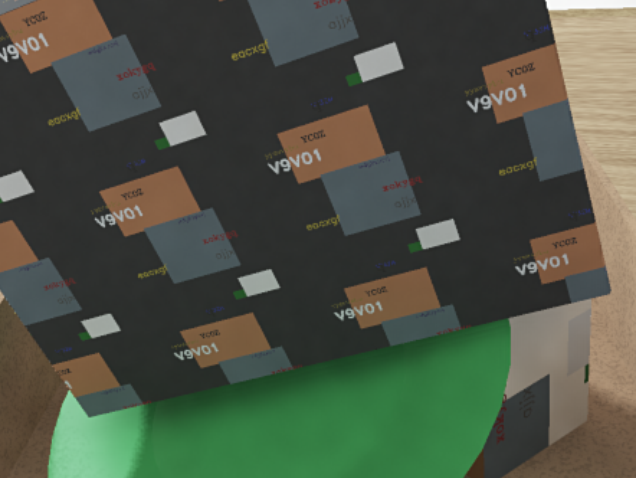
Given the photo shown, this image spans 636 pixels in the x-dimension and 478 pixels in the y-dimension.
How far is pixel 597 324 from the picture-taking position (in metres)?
0.442

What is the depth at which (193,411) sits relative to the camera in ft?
1.128

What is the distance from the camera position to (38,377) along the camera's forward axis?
0.415 meters

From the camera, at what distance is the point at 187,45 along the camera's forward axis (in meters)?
0.241

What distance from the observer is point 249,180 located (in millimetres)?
266

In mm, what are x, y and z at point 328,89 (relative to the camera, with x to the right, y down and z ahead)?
(3, -45, 248)

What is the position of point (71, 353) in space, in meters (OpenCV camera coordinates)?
(-0.096, 0.044, 0.312)

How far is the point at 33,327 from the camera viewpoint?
30.5 cm

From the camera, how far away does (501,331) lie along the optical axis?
29.9 cm

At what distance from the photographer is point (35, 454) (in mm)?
390

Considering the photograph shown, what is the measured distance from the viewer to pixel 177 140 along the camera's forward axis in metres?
0.259
